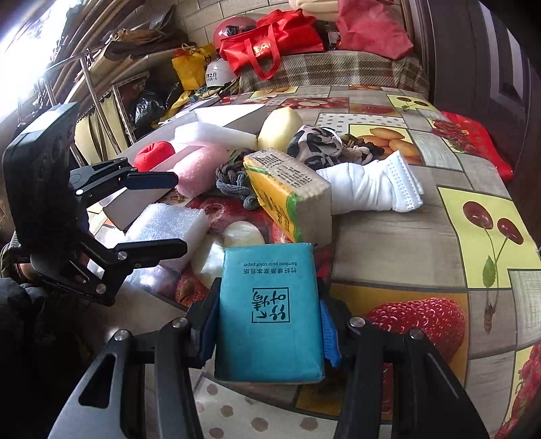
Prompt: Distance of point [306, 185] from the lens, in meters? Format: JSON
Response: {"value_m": 0.114}

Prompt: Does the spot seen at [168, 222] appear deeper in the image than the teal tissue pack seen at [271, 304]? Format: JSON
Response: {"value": true}

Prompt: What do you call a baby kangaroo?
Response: A joey

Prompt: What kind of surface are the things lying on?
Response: They are on a table whose covering has a tile pattern with pictures of fruit and nuts.

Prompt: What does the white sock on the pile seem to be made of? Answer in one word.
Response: Fabric

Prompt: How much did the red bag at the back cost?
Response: The photo can't show that.

